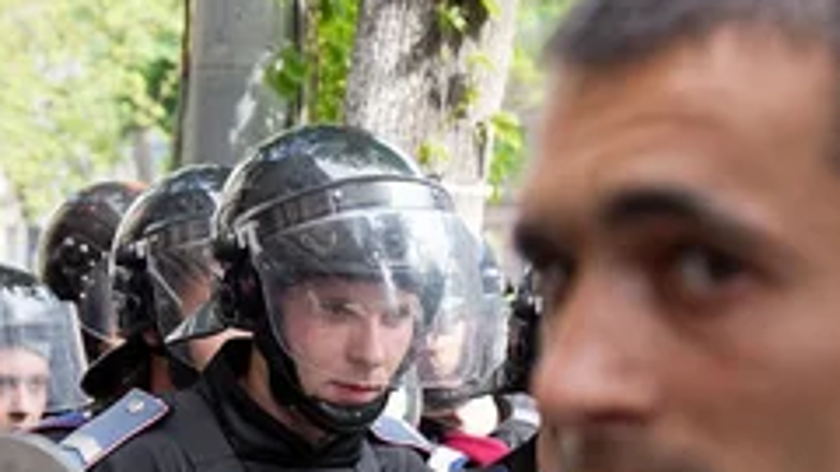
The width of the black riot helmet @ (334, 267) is 0.25 m.
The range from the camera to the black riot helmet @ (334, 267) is 3.44 m.
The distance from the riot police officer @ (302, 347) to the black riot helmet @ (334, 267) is 0.10 m.
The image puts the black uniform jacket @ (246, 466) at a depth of 3.48 m.
